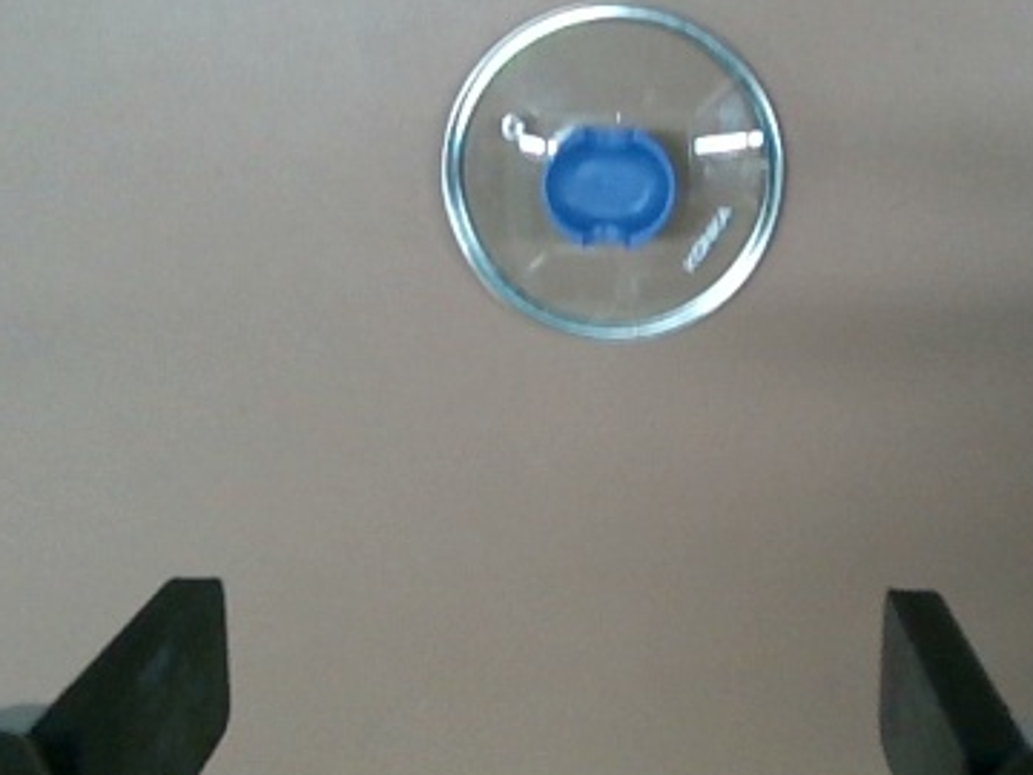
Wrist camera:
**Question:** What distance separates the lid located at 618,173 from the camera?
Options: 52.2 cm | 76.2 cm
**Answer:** 52.2 cm

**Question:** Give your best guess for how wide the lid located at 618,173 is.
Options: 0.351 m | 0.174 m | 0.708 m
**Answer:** 0.174 m

